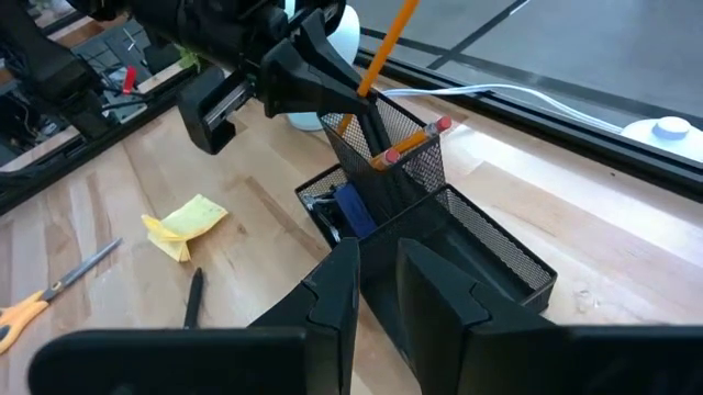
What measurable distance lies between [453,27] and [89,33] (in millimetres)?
1880

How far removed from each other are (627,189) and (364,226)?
0.22 meters

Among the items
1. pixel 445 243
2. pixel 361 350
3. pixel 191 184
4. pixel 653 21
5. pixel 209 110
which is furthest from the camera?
pixel 653 21

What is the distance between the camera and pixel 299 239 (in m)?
0.35

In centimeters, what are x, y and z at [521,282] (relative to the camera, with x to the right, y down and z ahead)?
(12.4, 6.4, 25.7)

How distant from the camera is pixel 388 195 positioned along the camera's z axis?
0.877ft

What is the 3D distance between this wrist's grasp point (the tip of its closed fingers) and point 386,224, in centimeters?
15.8

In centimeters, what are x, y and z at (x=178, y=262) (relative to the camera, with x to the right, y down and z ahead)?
(-18.3, 7.4, 38.0)

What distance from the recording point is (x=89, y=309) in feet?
1.22

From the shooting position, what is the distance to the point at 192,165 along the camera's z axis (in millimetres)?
493

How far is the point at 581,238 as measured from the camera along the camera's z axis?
273mm

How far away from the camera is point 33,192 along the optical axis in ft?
1.85

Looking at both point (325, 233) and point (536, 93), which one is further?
point (536, 93)

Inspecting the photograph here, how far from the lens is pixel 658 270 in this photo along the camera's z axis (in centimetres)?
24.3

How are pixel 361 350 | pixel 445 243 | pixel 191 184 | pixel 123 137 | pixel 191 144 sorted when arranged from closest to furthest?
pixel 361 350 → pixel 445 243 → pixel 191 184 → pixel 191 144 → pixel 123 137

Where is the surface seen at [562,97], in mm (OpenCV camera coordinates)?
(936, -426, 1556)

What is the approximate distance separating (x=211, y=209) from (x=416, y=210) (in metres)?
0.25

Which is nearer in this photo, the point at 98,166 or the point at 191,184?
the point at 191,184

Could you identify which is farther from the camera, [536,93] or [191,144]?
[191,144]

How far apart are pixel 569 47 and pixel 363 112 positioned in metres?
1.97

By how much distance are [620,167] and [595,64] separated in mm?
1715

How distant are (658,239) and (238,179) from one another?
1.346 ft

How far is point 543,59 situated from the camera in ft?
5.76

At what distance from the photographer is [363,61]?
1.696ft

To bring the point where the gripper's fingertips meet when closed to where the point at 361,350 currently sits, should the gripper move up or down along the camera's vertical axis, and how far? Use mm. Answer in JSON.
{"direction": "down", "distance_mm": 99}

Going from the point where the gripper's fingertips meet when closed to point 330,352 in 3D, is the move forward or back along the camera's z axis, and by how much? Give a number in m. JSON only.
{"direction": "back", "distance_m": 0.062}

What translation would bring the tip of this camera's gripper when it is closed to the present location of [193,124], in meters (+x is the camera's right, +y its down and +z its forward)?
(-0.112, -0.063, 0.121)
